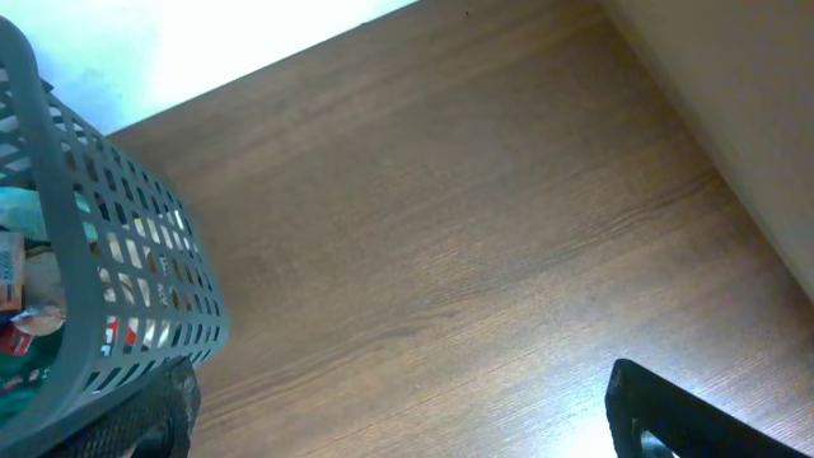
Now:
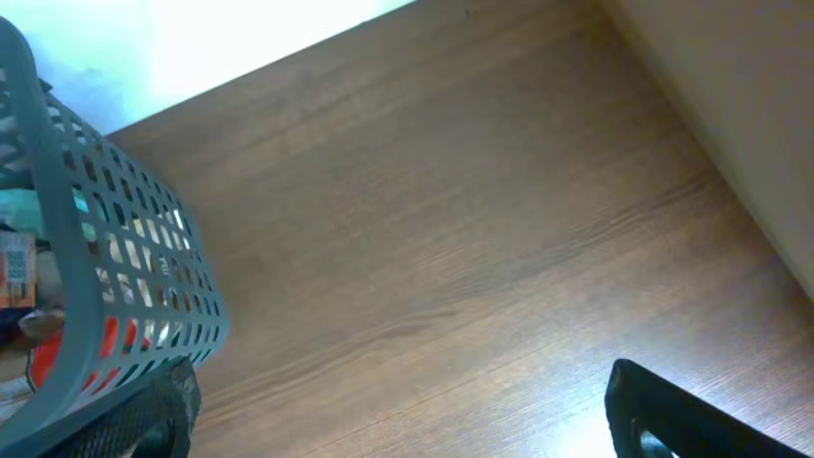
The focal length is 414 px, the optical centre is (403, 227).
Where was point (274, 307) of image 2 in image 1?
[274, 307]
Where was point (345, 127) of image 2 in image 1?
[345, 128]
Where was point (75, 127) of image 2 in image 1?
[76, 127]
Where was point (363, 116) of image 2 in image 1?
[363, 116]
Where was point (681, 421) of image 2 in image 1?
on the gripper
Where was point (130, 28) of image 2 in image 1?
[131, 29]
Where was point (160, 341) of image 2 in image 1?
[161, 341]
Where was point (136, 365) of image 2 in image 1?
[137, 365]
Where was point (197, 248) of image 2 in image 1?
[198, 248]
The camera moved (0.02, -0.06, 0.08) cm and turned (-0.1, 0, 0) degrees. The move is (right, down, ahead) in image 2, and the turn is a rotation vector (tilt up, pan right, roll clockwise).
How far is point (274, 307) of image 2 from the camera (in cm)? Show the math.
Match in image 1: (274, 307)
Lens distortion: small
Without the rotation = (274, 307) rotated by (0.1, 0, 0) degrees = (274, 306)
Parallax in y = 306 - 307 = -1 px, too small to triangulate
Depth by eye ~ 50.1 cm
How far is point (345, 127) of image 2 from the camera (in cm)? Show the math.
Match in image 1: (345, 128)
Lens distortion: small
Without the rotation = (345, 128) rotated by (0.1, 0, 0) degrees = (345, 127)
Parallax in x = 345 - 345 = 0 px, too small to triangulate
Depth by eye ~ 55.8 cm
